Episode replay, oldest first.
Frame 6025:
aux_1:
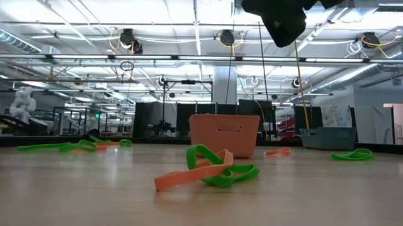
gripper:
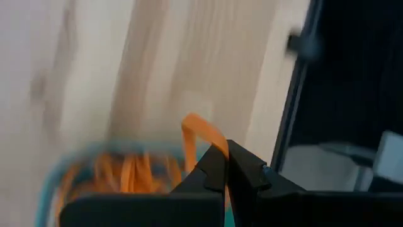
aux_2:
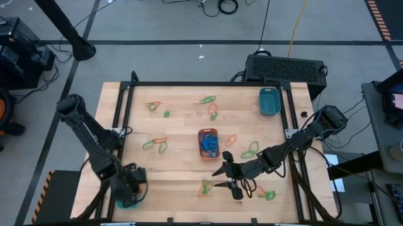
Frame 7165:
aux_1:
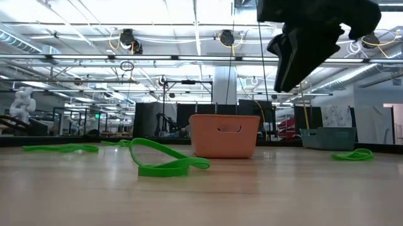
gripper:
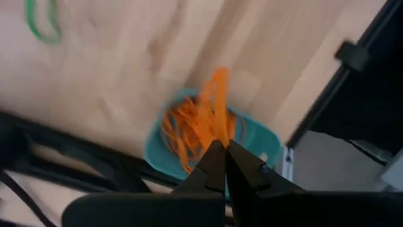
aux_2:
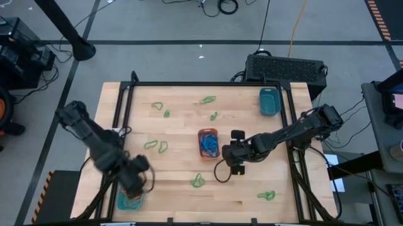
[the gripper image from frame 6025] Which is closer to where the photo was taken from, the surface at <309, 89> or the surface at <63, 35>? It looks like the surface at <63, 35> is nearer.
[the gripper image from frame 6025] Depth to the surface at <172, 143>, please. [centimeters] 19.8 centimetres.
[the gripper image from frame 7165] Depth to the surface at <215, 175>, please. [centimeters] About 6.6 centimetres from the camera.
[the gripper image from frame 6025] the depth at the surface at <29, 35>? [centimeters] Somewhere near 14.9 centimetres.
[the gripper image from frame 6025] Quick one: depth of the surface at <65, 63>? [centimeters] Around 15.9 centimetres.
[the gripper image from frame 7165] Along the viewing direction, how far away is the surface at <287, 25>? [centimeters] It's 25.4 centimetres away.
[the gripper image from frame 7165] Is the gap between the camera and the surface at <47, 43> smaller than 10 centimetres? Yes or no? No.
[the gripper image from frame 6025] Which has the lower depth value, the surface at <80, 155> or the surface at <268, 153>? That's the surface at <80, 155>.
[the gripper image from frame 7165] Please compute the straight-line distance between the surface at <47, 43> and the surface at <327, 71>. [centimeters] That's roughly 35.8 centimetres.
